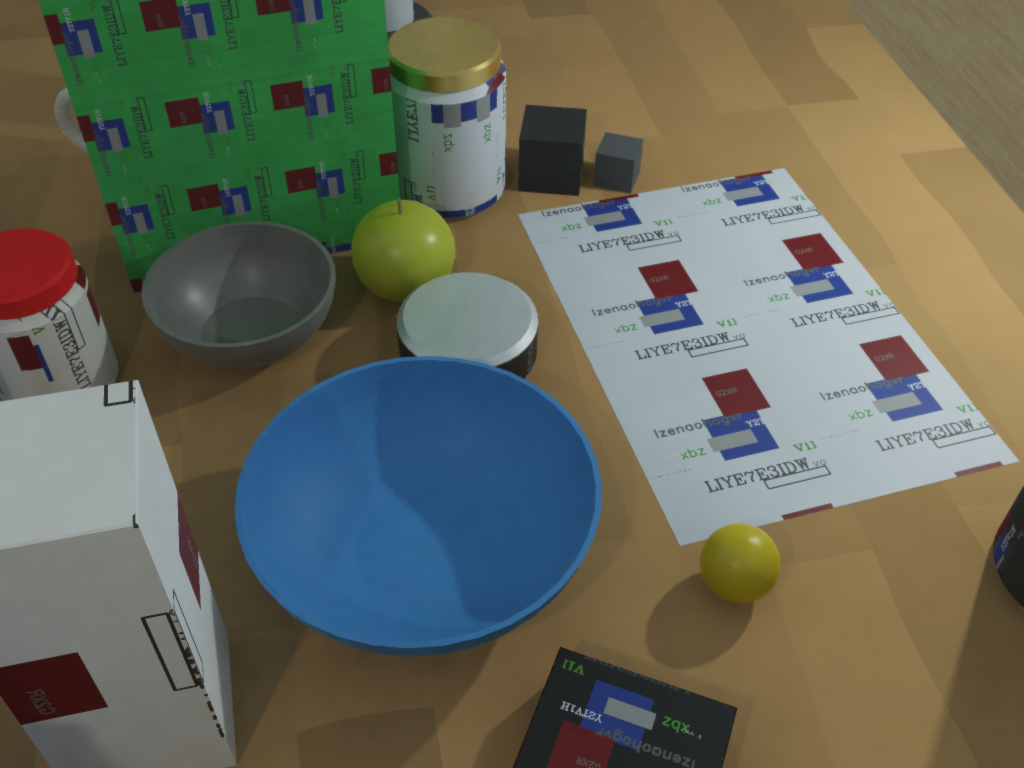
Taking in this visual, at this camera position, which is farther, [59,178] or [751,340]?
[59,178]

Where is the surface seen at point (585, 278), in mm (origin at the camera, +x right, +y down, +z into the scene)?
(49, -71, 716)

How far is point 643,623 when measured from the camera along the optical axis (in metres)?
0.535

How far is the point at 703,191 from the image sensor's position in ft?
2.573

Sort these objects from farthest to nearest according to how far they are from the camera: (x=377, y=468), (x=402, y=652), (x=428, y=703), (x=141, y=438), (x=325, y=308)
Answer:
(x=325, y=308), (x=377, y=468), (x=428, y=703), (x=402, y=652), (x=141, y=438)

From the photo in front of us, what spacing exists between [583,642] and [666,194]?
1.234 feet

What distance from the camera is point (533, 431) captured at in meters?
0.578

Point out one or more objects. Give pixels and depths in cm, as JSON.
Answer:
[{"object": "block", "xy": [618, 162], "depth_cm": 76.6}, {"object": "bowl", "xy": [418, 505], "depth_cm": 57.9}]

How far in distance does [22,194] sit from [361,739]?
19.70 inches

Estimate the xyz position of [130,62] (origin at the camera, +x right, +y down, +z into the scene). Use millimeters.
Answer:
(-212, -178, 591)

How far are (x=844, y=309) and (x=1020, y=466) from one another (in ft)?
0.491

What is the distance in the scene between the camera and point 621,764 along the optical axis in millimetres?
456

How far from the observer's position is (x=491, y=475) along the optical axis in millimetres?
587

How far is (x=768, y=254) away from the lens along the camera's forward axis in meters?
0.735

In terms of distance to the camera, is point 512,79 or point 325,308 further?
point 512,79

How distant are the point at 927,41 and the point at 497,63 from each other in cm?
207.4

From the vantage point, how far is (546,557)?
0.541 m

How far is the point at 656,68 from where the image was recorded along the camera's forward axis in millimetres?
903
